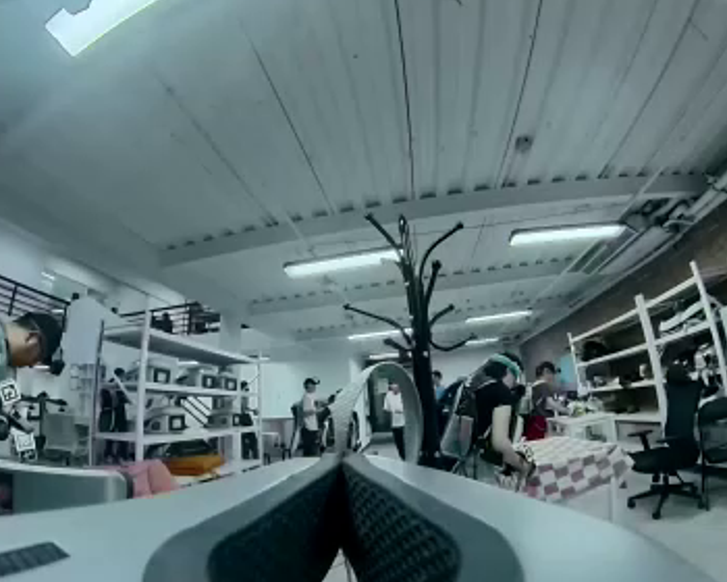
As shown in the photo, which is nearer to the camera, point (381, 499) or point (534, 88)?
point (381, 499)

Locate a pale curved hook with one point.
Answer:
(383, 373)

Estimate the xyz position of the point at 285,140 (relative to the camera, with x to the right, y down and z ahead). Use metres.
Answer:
(-0.520, -1.033, 1.982)

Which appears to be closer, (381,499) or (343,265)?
(381,499)

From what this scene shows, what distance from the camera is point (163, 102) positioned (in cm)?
151.0

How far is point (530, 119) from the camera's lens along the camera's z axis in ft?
6.376

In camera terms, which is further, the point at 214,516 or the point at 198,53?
the point at 198,53

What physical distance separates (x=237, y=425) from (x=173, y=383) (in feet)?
4.060

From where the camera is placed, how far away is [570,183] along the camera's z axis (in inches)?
101.65

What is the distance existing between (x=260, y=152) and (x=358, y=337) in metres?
3.225

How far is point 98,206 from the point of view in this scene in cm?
220.5

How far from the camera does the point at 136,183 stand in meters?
2.078

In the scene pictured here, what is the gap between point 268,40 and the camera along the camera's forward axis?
51.92 inches

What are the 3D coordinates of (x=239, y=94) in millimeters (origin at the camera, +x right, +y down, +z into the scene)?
(-708, -1163, 1590)

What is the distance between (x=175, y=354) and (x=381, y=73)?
318.2 centimetres

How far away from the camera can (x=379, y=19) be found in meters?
1.288

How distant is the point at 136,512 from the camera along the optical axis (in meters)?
0.055

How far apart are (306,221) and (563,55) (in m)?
2.342
